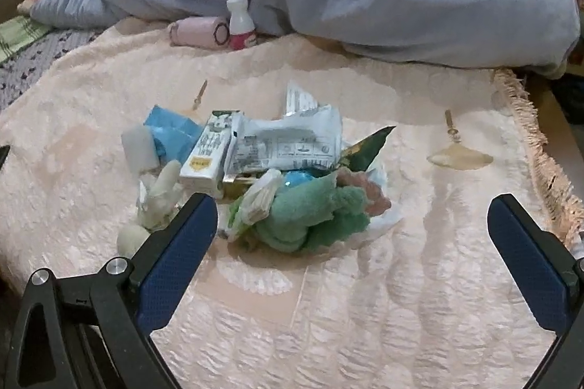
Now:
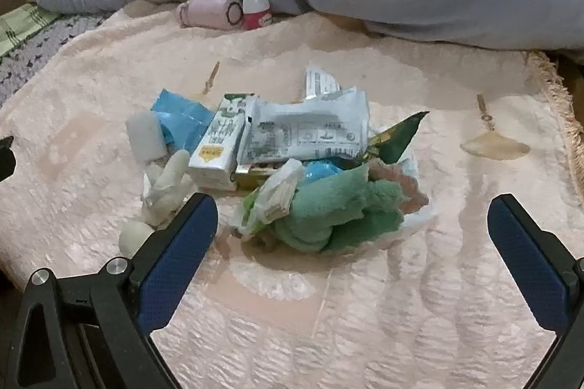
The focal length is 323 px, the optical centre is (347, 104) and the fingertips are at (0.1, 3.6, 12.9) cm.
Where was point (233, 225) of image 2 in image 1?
[220, 228]
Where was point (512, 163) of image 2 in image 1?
[475, 172]
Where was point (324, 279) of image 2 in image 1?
[301, 276]
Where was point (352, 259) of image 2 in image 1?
[326, 257]
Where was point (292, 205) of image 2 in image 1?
[271, 209]
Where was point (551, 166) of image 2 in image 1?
[513, 175]
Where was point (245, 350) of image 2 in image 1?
[230, 338]
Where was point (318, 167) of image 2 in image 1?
[295, 176]
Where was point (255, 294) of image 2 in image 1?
[239, 289]
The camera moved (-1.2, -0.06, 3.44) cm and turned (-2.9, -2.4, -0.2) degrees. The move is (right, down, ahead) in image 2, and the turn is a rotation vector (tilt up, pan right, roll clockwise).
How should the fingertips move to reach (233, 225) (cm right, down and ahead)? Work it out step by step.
Match in image 1: (220, 228)
Lens distortion: too large to triangulate
Depth ≈ 25.8 cm
Right of the camera ≈ -10.1 cm
Down from the camera ≈ 10.8 cm
From the fingertips = (right, down, depth) - fingertips = (-10.1, 10.8, 25.8) - (0.1, 3.6, 12.9) = (-10.2, 7.2, 12.9) cm
Between the fingers? no
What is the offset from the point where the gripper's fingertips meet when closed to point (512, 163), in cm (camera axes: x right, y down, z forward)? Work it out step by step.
Match in image 1: (475, 172)
Lens distortion: too large to triangulate
Depth ≈ 28.3 cm
Right of the camera ≈ 16.2 cm
Down from the camera ≈ 5.8 cm
From the fingertips = (right, down, depth) - fingertips = (16.2, 5.8, 28.3) - (0.1, 3.6, 12.9) = (16.1, 2.2, 15.4) cm
Between the fingers? no
